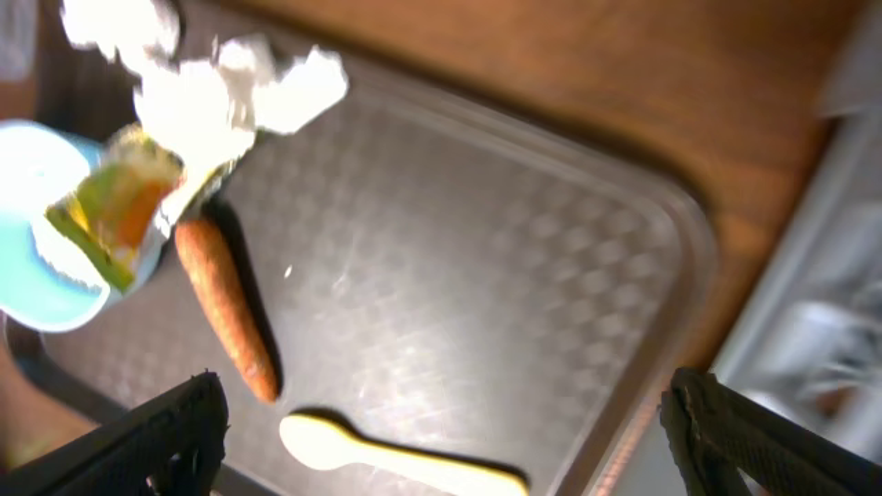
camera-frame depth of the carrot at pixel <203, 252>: 26.0 centimeters.
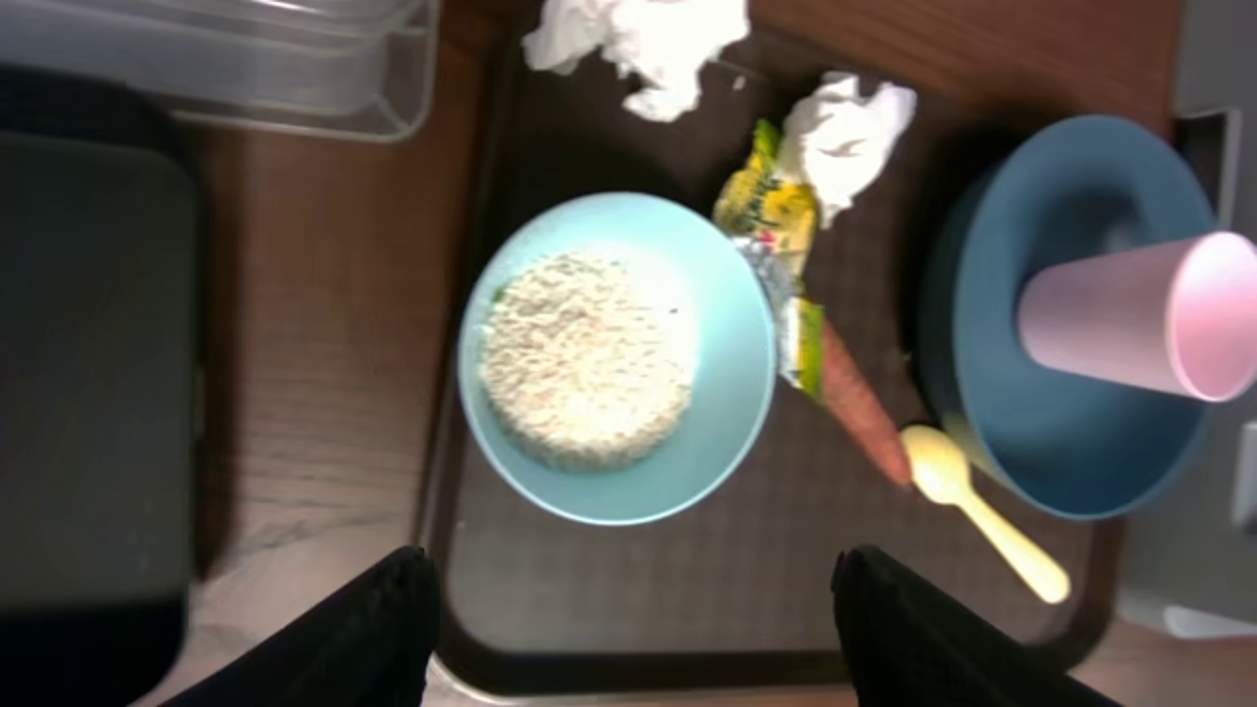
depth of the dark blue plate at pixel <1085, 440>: 36.0 centimeters.
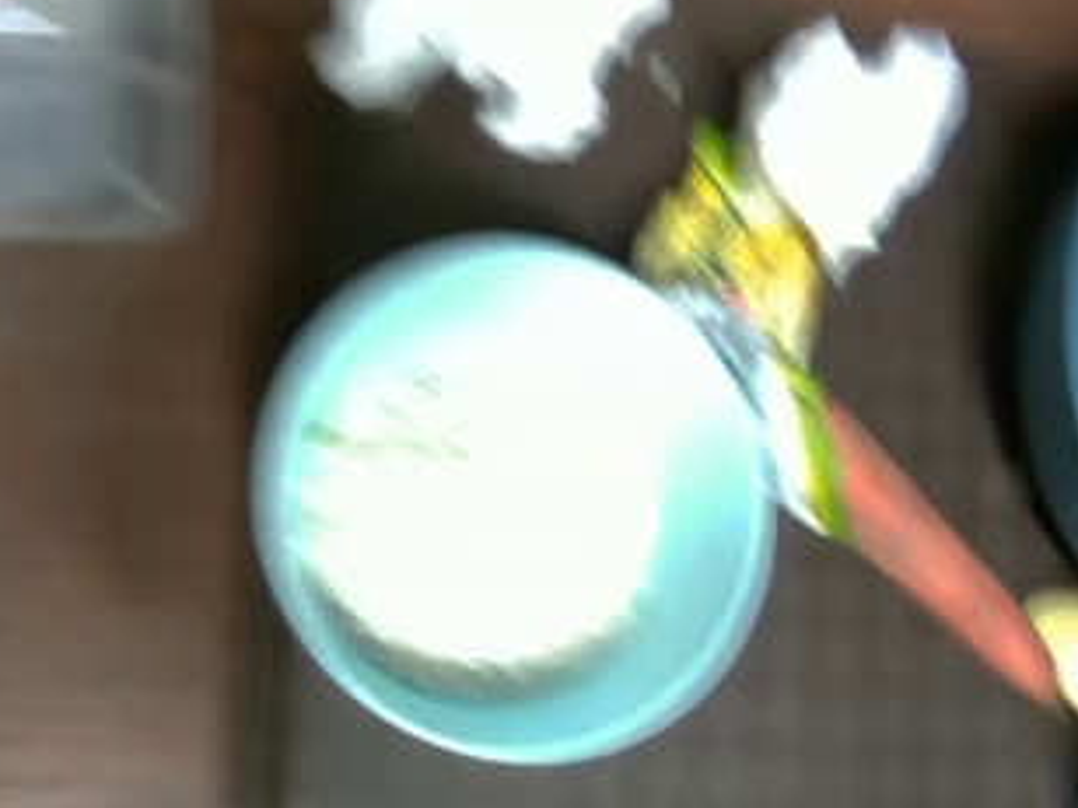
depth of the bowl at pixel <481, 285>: 27.4 centimeters.
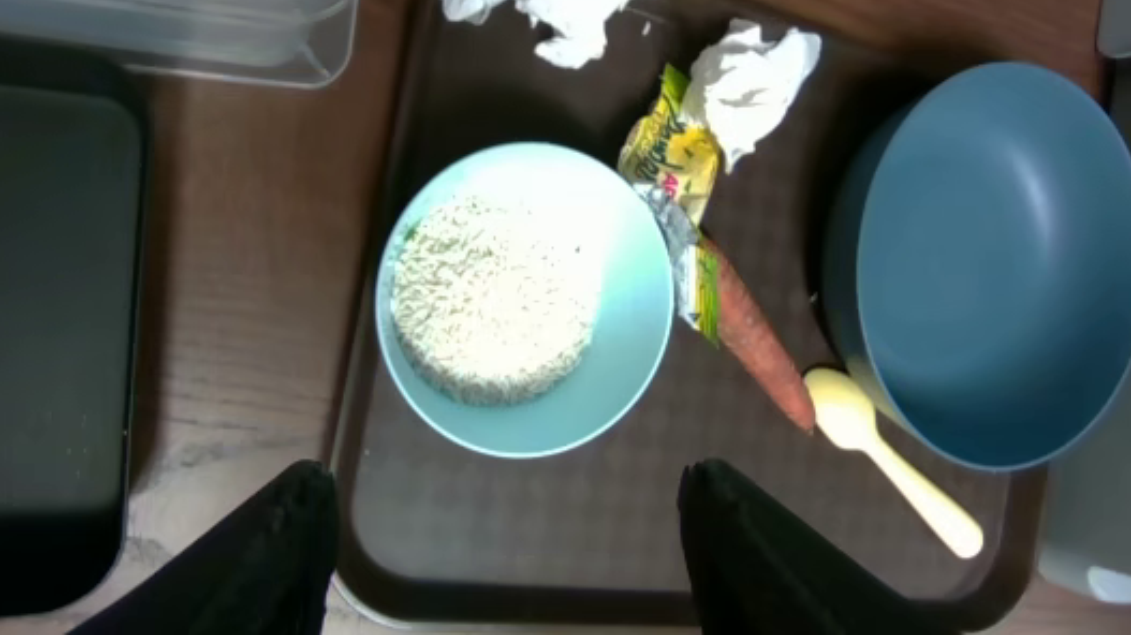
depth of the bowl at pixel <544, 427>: 28.3 centimeters.
